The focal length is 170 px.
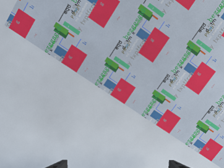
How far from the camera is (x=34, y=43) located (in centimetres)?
16.3

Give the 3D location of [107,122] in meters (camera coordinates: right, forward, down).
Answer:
(-0.004, 0.164, 0.038)

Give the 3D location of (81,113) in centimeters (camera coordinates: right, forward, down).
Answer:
(-2.9, 16.4, 2.9)

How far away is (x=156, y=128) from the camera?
0.532 ft

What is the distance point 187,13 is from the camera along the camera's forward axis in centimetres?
15.7

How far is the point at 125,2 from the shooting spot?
0.158 m

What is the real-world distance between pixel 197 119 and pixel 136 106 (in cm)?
6.0

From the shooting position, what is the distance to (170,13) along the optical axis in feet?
0.516

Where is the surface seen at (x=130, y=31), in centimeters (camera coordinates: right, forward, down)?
(1.7, 15.9, -4.5)

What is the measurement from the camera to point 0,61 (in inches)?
6.49

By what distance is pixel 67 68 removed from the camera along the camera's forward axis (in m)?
0.163

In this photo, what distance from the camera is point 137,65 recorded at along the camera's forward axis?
0.525 ft

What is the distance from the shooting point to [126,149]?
164 millimetres
